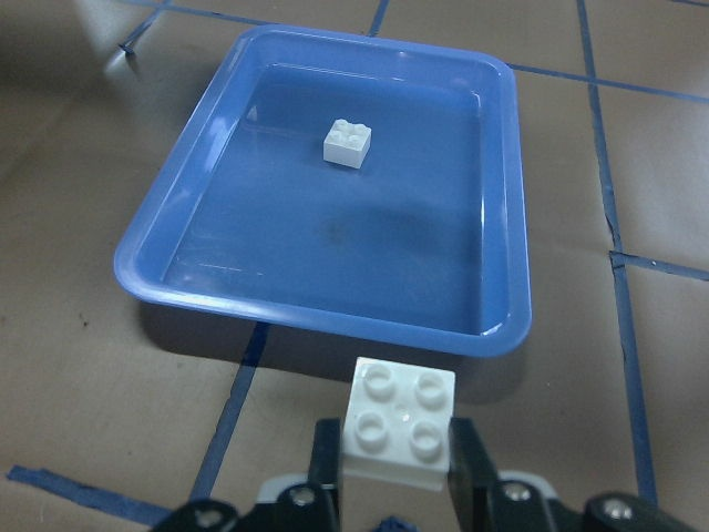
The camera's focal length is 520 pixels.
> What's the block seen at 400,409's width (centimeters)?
3.0 centimetres
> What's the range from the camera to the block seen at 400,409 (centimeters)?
15.5 centimetres
